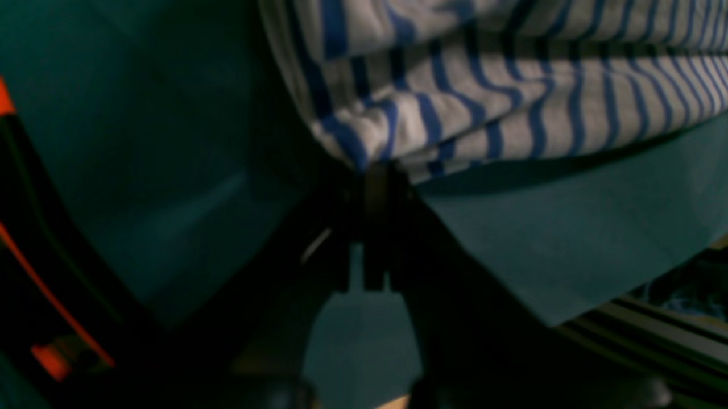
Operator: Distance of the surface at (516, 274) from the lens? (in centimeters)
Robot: approximately 14.8 centimeters
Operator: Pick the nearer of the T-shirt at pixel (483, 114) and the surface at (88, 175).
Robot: the surface at (88, 175)
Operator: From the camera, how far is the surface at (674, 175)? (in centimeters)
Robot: approximately 16.9 centimeters
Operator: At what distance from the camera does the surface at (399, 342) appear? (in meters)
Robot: approximately 0.132 meters
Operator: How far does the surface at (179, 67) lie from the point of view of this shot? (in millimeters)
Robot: approximately 92 millimeters
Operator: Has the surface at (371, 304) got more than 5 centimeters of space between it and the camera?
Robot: yep
